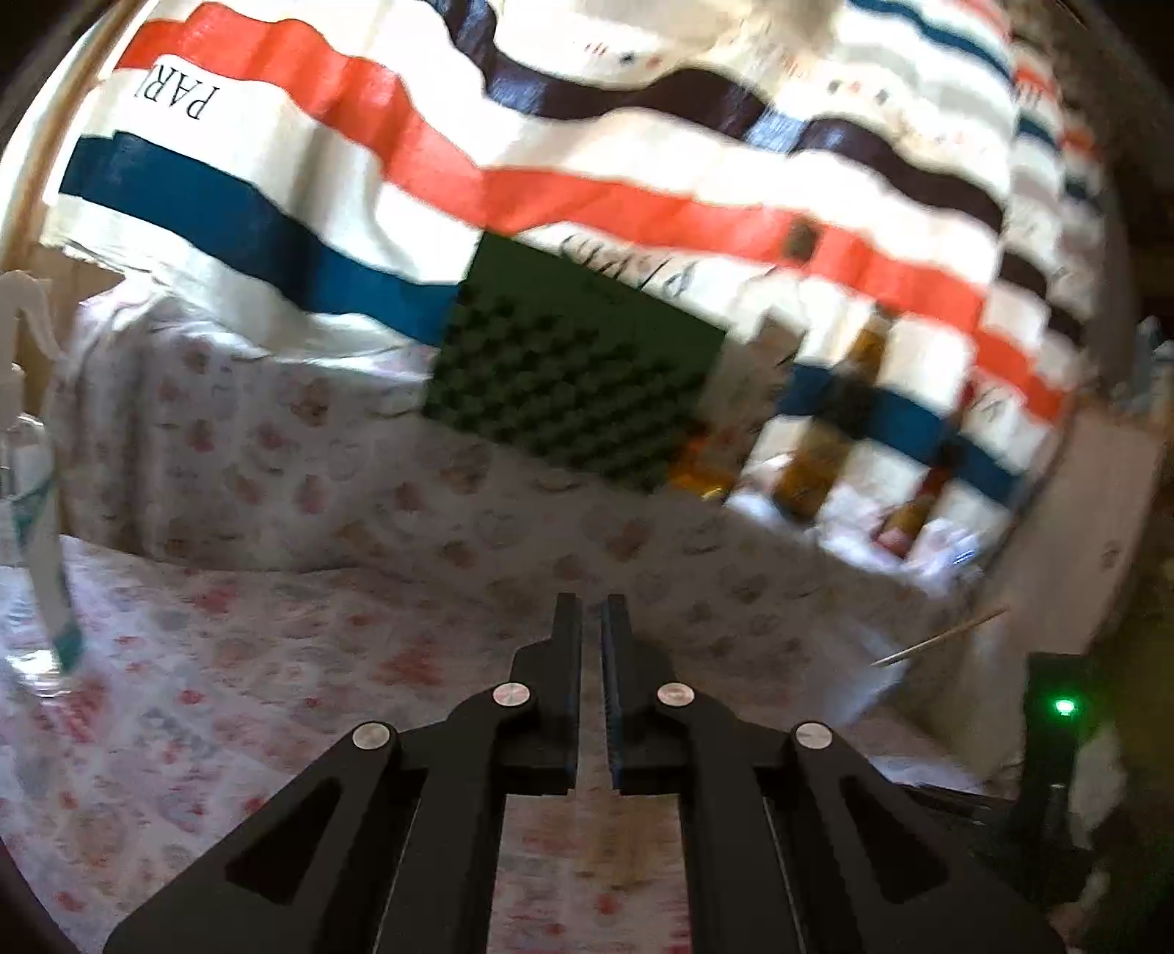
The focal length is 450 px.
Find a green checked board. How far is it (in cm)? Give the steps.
Location: (560, 362)
Endpoints: (539, 456), (605, 277)
Span in pixels = √((605 − 539)² + (456 − 277)²) = 191 px
Actual span ≈ 12.5 cm
Depth = focal length × actual span ÷ span in pixels = 450 × 12.5 ÷ 191 = 29.5 cm
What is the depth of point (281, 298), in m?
0.26
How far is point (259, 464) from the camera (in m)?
0.30
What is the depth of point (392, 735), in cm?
6.5
